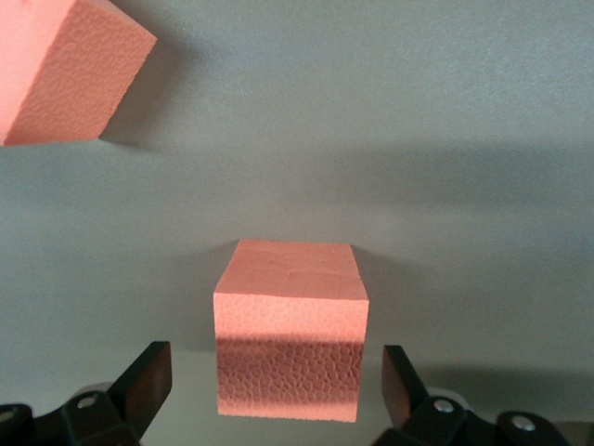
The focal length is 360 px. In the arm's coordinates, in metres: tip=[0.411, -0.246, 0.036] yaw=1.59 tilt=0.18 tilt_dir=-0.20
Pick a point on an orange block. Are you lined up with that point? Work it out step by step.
Orange block: at (290, 335)
Where the gripper would land: (277, 363)
Gap right in the picture ≈ 0.009 m
Gap up in the picture ≈ 0.027 m
Picture right, in the arm's axes = (cos(yaw), sin(yaw)) = (cos(1.59), sin(1.59)) = (-0.019, 1.000)
Picture up, in the arm's axes = (-sin(yaw), cos(yaw)) = (-1.000, -0.019)
Move = gap right * picture right + gap up * picture up = 0.009 * (-0.019, 1.000) + 0.027 * (-1.000, -0.019) = (-0.027, 0.008) m
Target = tip + move = (0.411, -0.246) + (-0.027, 0.008) = (0.384, -0.238) m
Distance to move = sqrt((-0.027)^2 + 0.008^2) = 0.028 m
Lined up (within 0.02 m)? 0.028 >= 0.02, so no
